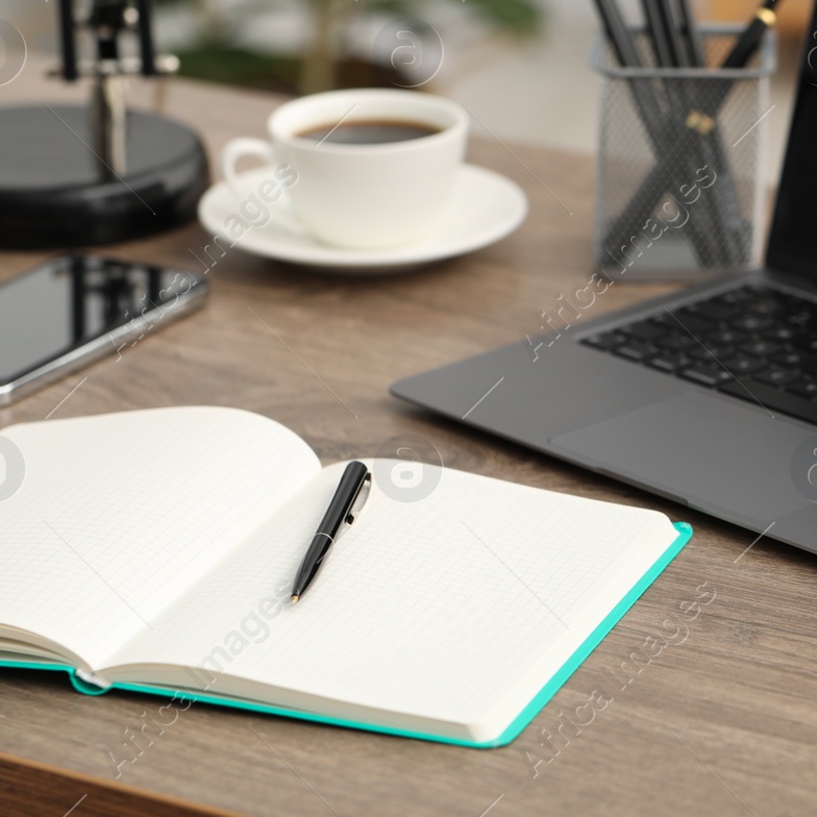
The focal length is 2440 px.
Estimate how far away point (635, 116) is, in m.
1.045
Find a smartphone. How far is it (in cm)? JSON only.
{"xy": [30, 330], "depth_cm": 98.1}
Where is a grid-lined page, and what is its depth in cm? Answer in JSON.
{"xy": [409, 600], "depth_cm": 79.4}
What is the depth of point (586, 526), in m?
0.833
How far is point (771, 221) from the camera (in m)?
1.030
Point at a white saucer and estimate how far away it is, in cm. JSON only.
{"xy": [441, 242], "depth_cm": 106.6}
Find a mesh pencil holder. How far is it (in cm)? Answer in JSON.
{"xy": [681, 164], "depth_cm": 104.8}
